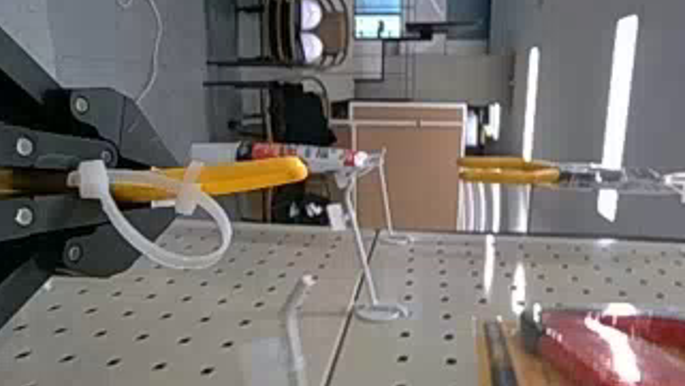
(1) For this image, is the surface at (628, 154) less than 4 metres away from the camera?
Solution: Yes
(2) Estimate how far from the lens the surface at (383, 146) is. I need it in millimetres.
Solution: It's about 3431 millimetres away.
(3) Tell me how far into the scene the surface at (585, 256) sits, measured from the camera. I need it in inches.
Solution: The camera is 17.7 inches from the surface at (585, 256).
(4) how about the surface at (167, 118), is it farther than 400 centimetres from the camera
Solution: No
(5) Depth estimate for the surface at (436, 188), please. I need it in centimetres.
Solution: 342.7 centimetres, roughly.
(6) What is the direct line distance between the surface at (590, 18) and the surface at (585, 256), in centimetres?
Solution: Roughly 339.7 centimetres in a straight line.
